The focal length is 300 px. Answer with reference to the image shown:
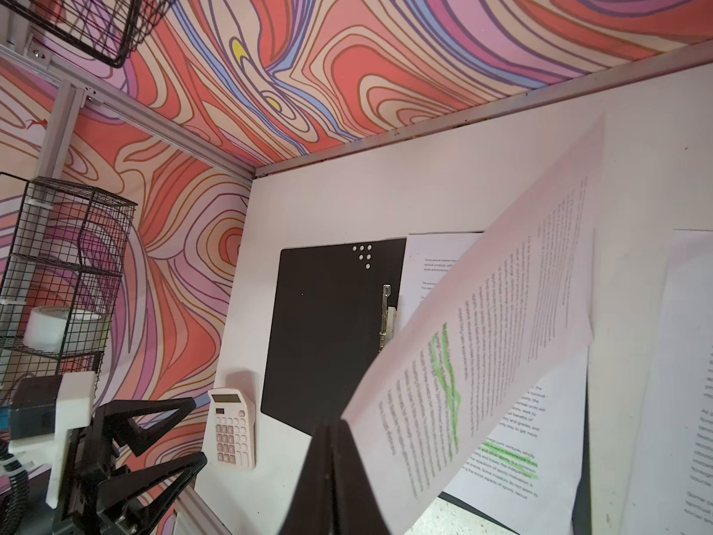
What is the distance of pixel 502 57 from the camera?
15.30 inches

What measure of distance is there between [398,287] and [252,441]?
0.396 metres

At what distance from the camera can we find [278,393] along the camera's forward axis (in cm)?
55.4

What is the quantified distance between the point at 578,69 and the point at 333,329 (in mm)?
464

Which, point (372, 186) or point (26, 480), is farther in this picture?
point (372, 186)

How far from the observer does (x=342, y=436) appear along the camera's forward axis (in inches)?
3.28

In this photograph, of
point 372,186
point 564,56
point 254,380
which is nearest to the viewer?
point 564,56

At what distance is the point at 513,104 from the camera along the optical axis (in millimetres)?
430

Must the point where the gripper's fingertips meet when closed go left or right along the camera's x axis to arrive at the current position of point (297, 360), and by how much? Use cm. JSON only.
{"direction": "left", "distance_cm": 10.1}

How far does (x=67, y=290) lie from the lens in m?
0.482

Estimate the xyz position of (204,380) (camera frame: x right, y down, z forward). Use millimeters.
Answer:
(-385, 266, 724)

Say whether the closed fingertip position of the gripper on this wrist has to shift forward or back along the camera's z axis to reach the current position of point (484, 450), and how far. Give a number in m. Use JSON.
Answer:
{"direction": "forward", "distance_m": 0.263}

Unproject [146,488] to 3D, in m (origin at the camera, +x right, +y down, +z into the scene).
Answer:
(-0.179, 0.176, 0.239)

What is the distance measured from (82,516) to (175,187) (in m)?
0.596

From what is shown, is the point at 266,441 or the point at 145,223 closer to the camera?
the point at 266,441

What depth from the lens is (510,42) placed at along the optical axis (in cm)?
37.0

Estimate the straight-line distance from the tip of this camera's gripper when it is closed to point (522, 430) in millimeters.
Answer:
331

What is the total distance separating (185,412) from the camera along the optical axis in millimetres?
318

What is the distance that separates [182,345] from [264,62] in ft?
1.931

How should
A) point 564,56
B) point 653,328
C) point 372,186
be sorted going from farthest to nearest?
point 372,186, point 564,56, point 653,328

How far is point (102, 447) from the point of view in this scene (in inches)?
10.09

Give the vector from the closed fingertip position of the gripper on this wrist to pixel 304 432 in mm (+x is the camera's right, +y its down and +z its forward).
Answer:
(-80, 212, 410)

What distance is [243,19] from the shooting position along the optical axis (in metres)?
0.383

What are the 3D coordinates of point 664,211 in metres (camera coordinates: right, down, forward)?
(0.292, -0.051, 0.316)

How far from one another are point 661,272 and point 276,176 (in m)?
0.644

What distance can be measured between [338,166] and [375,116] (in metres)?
0.111

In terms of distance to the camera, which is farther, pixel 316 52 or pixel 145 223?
pixel 145 223
